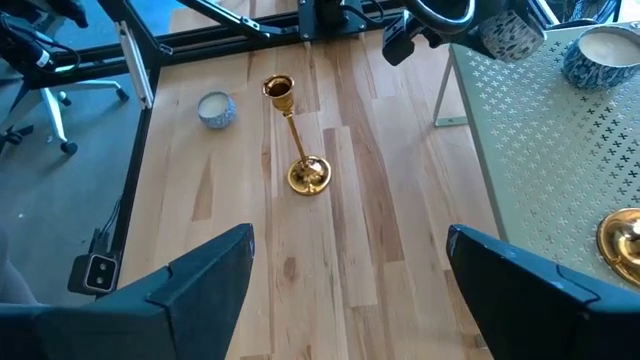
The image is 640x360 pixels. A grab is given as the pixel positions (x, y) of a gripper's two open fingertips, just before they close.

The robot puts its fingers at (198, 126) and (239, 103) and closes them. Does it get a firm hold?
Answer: Yes

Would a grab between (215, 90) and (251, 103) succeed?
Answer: No

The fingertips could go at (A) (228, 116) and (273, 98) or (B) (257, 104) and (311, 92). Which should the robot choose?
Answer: B

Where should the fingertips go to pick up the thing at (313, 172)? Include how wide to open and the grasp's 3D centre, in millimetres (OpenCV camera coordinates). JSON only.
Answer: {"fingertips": [[261, 114], [307, 95]], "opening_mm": 54, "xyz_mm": [-46, -84, 359]}

